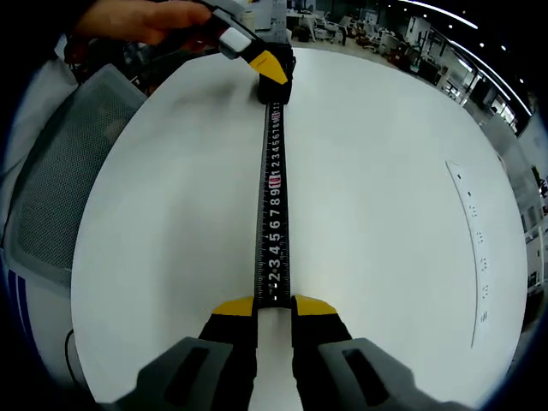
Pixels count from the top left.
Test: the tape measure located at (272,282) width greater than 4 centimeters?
no
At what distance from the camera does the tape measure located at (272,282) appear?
11.4 centimeters
